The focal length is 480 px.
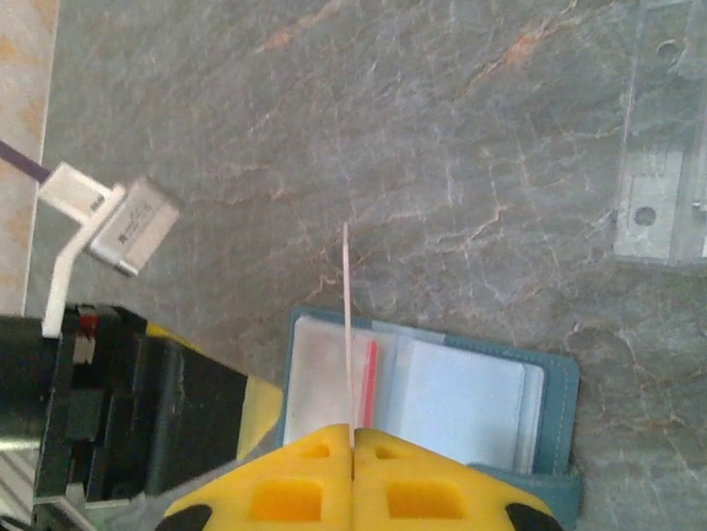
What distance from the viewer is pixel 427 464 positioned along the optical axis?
74 millimetres

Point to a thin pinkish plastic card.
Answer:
[346,311]

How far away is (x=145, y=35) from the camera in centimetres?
41.7

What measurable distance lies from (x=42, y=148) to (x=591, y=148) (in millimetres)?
603

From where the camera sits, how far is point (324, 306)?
0.271 metres

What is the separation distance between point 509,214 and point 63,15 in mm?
567

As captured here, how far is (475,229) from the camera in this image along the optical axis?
0.718 ft

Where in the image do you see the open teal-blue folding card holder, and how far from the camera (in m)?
(555, 391), 0.191 m

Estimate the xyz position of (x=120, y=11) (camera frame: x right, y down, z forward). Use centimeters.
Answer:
(-21.8, -23.7, 44.8)

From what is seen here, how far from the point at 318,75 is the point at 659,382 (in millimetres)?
234

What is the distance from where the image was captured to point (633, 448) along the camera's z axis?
0.175 m

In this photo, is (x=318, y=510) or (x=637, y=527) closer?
(x=318, y=510)

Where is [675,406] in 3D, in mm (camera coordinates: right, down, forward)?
(114, 50, 168)

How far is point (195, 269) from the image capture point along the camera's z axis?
1.138 ft

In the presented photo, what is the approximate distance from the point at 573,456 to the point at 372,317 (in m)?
0.111

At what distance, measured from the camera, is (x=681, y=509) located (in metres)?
0.164

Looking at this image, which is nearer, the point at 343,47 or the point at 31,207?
the point at 343,47

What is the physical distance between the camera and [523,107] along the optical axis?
20.9cm

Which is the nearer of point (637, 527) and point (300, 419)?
point (637, 527)
